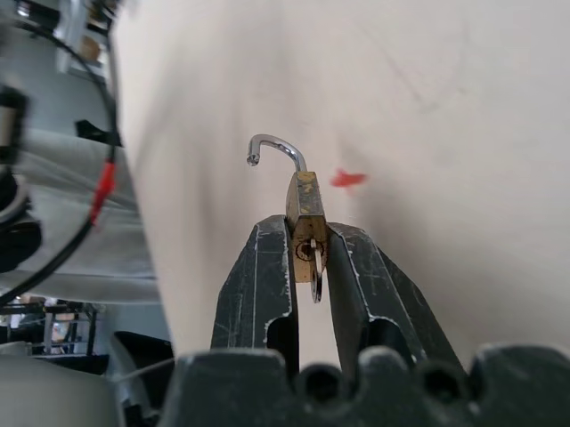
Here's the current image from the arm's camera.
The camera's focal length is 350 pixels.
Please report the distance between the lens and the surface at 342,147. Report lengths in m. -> 0.129m
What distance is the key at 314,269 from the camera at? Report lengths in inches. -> 3.7in
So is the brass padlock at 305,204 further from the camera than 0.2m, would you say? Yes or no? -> no
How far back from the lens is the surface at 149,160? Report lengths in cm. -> 29.4cm
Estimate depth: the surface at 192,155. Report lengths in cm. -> 22.8cm
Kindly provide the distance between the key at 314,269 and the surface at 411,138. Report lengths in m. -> 0.050m
